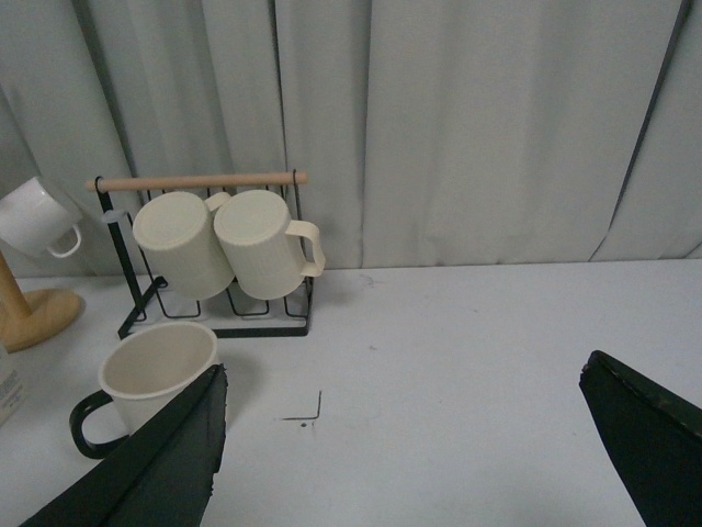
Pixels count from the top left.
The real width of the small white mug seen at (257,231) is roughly 89 millimeters.
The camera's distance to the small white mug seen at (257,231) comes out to 424 millimeters.
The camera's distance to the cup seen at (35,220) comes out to 491 millimeters.
